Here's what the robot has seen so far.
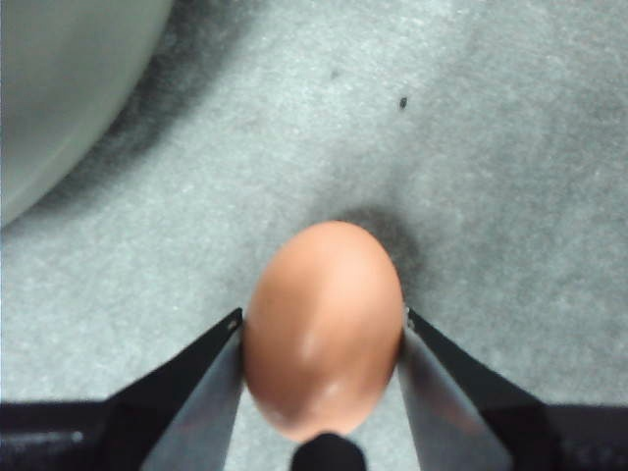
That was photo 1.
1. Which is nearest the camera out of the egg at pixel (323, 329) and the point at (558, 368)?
The egg at pixel (323, 329)
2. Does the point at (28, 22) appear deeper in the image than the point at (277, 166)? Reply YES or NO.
NO
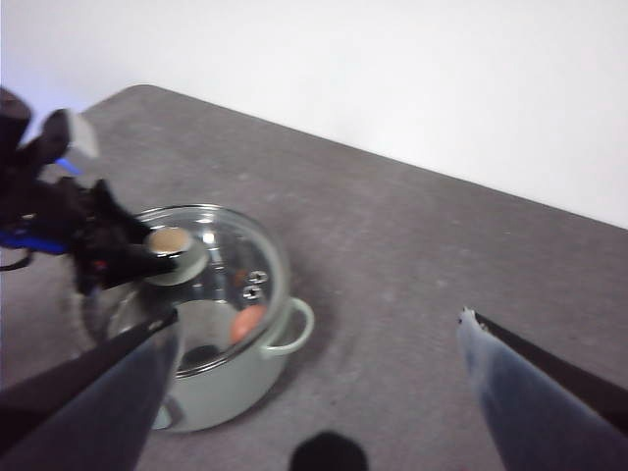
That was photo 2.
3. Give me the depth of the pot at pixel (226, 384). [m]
0.437 m
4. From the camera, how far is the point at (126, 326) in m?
0.546 m
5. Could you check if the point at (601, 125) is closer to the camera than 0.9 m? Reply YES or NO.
YES
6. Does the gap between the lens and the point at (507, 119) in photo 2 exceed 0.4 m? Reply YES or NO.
YES
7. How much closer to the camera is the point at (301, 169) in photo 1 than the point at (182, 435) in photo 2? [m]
0.351 m
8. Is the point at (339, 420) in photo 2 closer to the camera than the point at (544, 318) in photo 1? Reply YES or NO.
NO
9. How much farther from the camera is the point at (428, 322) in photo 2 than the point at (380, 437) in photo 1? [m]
0.482 m
